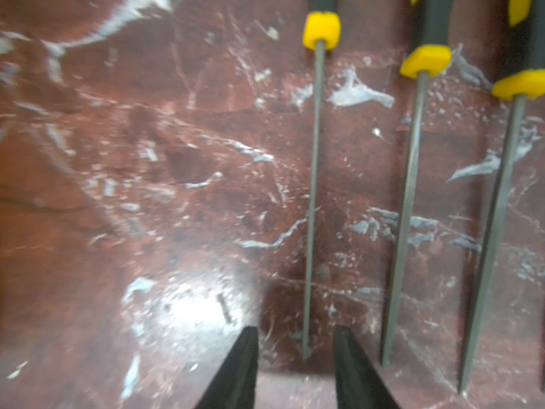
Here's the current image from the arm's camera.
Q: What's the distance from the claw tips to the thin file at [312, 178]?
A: Distance is 6.1 cm.
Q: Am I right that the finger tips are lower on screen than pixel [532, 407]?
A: No.
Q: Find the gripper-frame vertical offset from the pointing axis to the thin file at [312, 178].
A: Move the gripper 5.2 cm up.
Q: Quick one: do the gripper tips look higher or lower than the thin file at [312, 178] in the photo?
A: In the photo, the gripper tips appear lower than the thin file at [312, 178].
